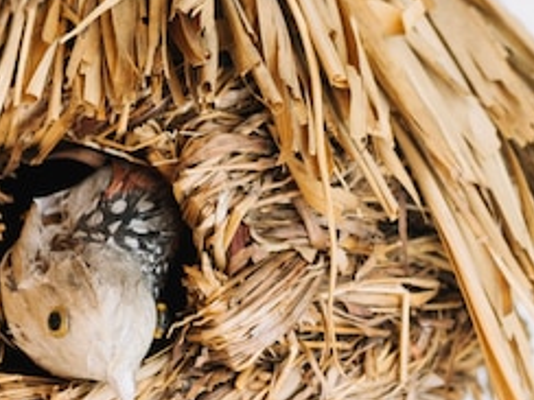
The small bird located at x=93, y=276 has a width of 3 cm.
